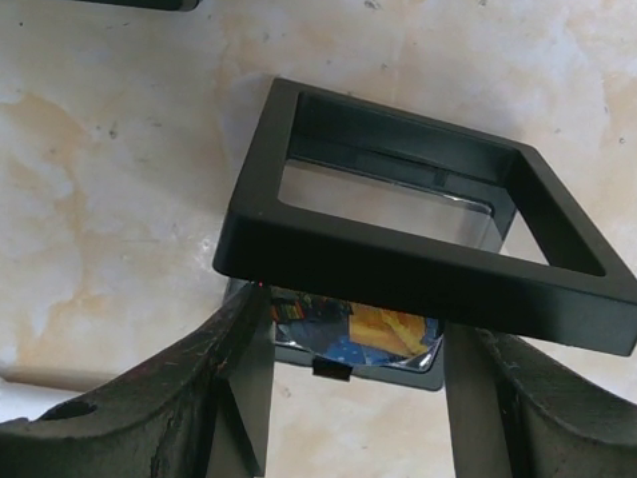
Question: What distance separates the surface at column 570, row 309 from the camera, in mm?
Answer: around 85 millimetres

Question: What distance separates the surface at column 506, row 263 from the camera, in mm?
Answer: around 85 millimetres

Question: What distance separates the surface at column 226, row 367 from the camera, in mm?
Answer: around 94 millimetres

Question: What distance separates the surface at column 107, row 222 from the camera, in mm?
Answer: around 164 millimetres

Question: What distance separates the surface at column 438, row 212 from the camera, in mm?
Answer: around 159 millimetres

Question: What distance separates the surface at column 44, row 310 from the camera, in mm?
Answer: around 178 millimetres

